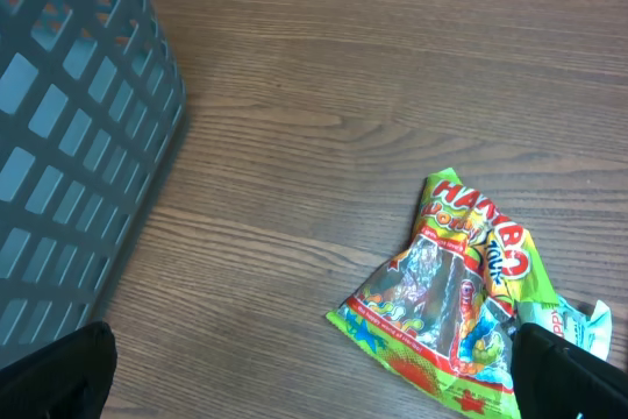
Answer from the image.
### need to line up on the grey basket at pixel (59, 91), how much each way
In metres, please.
0.131 m left, 0.042 m up

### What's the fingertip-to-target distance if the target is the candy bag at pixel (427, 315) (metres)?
0.195 m

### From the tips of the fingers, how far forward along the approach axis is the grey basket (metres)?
0.133 m

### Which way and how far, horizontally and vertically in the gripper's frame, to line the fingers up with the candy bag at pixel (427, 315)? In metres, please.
0.084 m right, 0.112 m down

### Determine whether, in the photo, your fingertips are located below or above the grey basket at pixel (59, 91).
below

